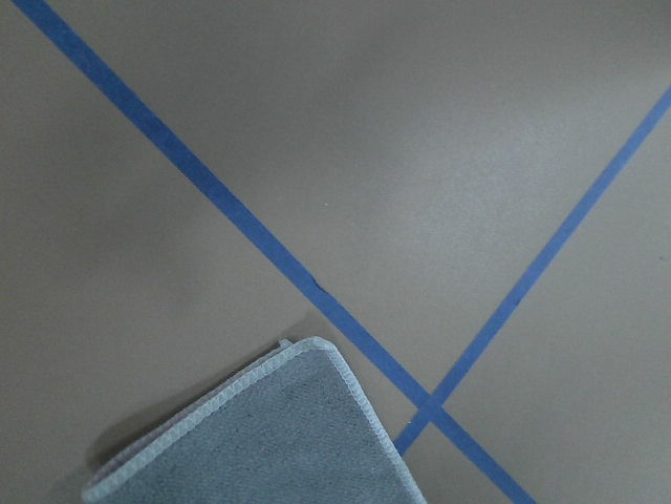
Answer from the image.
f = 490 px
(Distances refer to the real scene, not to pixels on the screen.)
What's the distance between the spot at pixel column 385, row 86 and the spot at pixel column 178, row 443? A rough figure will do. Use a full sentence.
The spot at pixel column 385, row 86 and the spot at pixel column 178, row 443 are 206mm apart.

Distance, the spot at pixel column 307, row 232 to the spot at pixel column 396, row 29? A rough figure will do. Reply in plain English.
Straight-line distance, the spot at pixel column 307, row 232 to the spot at pixel column 396, row 29: 120mm.

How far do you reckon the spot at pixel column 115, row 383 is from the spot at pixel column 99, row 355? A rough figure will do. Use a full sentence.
Taking depth into account, the spot at pixel column 115, row 383 and the spot at pixel column 99, row 355 are 15mm apart.

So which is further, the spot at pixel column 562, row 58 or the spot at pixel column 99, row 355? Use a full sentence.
In terms of distance to the camera, between the spot at pixel column 562, row 58 and the spot at pixel column 99, row 355 the larger belongs to the spot at pixel column 562, row 58.

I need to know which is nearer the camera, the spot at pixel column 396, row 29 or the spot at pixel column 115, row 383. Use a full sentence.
Of the spot at pixel column 396, row 29 and the spot at pixel column 115, row 383, the one in front from the camera's view is the spot at pixel column 115, row 383.

